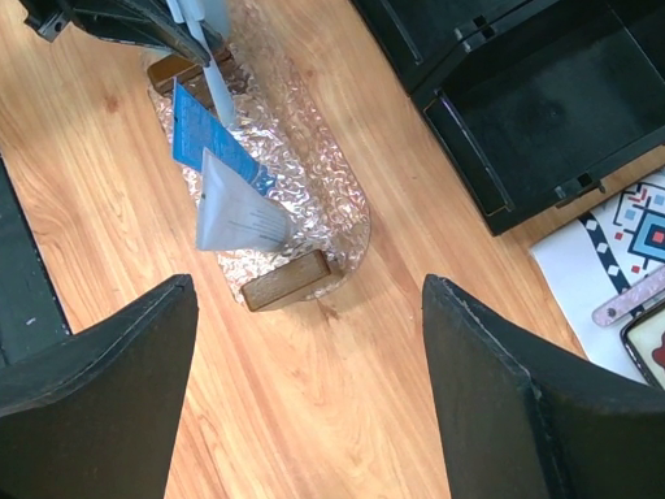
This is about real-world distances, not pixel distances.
the spot at pixel <626, 47> distance from the spot at pixel <551, 199>	16.3 centimeters.
deeper of the spot at pixel <551, 199> and the spot at pixel <534, 61>	The spot at pixel <534, 61>.
depth at the spot at pixel <620, 259>	40.7 centimeters.
line length the spot at pixel <278, 274> to the spot at pixel <534, 61>	25.8 centimeters.
distance from camera to the spot at pixel <220, 355>	44.6 centimeters.
depth reading for the spot at pixel <626, 47>	41.9 centimeters.
camera depth of the spot at pixel <213, 159>	26.9 centimeters.
d(the spot at pixel <620, 259>, the spot at pixel <213, 159>)	30.2 centimeters.
